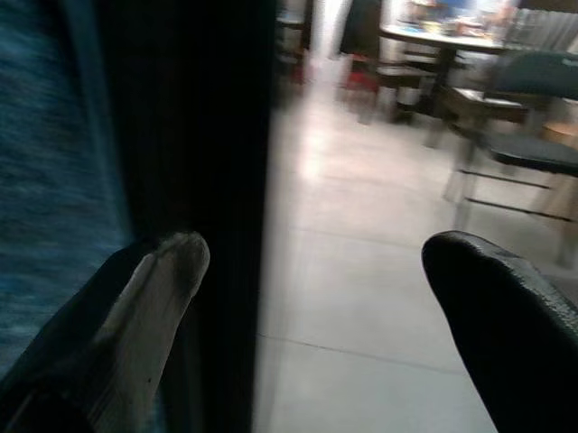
Query: Distance, point (563, 336) to point (144, 416)? [meters] Tell me briefly.
Result: ~0.075m
Query: Guess how far point (486, 245) is from the lens. [meters] Tell me briefly.
Result: Around 0.083m.
Query: Point (9, 228) and point (144, 416): which of them is farther from the lens? Answer in a sentence.
Result: Point (9, 228) is the more distant one.
Query: How far is point (192, 261) from where the picture was taken? [meters] Tell me briefly.
Result: Maybe 0.098m.
